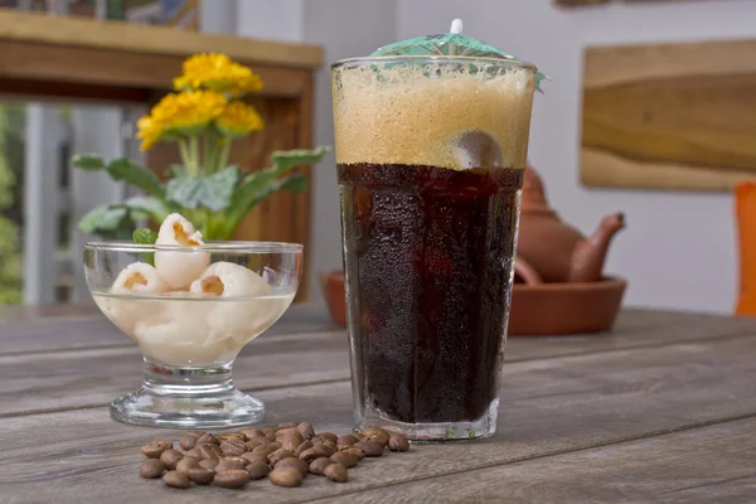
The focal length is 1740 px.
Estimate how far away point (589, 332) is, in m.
1.051
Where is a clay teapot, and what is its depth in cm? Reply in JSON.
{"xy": [557, 241], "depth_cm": 107.9}
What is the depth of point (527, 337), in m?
1.031
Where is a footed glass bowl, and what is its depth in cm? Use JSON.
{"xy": [190, 323], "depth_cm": 73.8}
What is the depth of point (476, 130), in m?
0.705
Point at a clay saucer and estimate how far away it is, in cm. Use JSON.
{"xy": [529, 306], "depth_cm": 102.2}
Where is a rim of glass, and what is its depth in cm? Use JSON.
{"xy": [195, 248], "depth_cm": 73.6}
